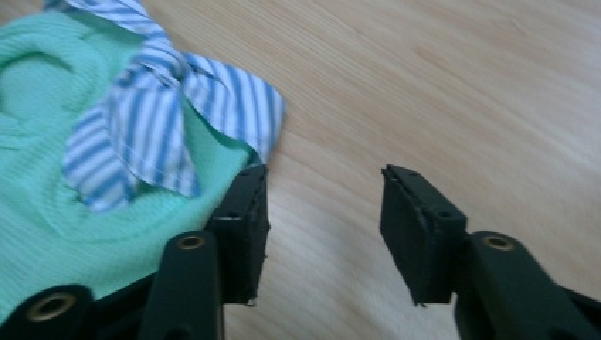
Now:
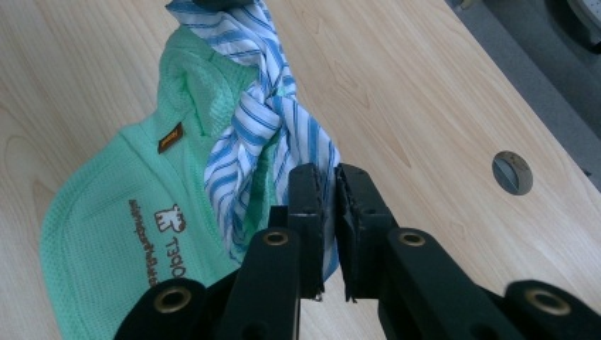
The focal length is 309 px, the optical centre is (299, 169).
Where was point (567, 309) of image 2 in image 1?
on the gripper
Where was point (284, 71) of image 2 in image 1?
moved
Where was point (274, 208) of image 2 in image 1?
on the gripper
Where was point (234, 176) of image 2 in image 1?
moved
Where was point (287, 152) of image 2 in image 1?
moved
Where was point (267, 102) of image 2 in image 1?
moved
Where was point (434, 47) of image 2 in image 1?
out of view
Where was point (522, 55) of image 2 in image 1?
out of view
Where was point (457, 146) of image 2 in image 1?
out of view
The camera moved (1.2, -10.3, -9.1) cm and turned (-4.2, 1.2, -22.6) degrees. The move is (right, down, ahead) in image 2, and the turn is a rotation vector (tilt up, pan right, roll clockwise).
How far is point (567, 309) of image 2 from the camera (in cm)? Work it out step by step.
Match in image 1: it moves with the camera, so can't triangulate
Estimated depth ~ 5.3 cm
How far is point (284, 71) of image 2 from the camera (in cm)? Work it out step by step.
Match in image 1: it moved, so can't triangulate
Estimated depth ~ 11.2 cm
